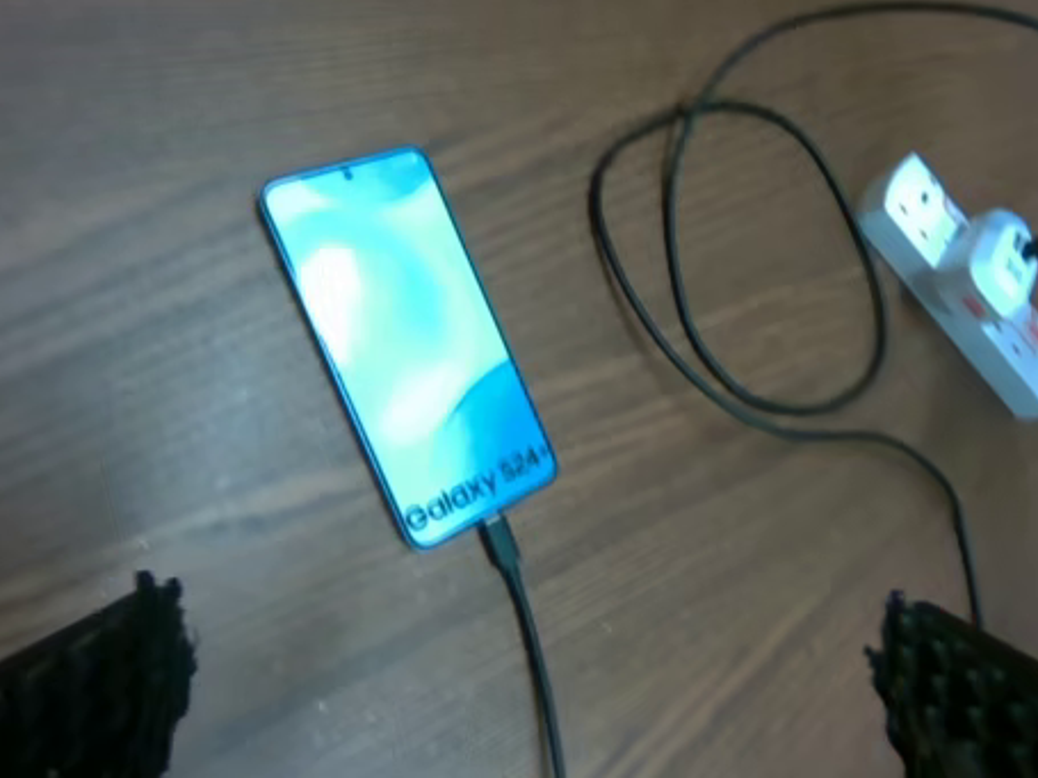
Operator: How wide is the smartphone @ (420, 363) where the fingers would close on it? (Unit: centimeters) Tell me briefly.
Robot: The breadth of the smartphone @ (420, 363) is about 7.3 centimetres.
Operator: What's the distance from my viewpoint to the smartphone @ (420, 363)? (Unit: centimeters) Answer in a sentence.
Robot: From where the picture was taken, the smartphone @ (420, 363) is about 30.6 centimetres away.
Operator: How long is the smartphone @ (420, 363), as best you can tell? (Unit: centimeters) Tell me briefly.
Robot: In real life, the smartphone @ (420, 363) is about 15.5 centimetres long.
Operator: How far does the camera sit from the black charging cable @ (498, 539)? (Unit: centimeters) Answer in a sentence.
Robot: The scene depth at the black charging cable @ (498, 539) is 31.3 centimetres.
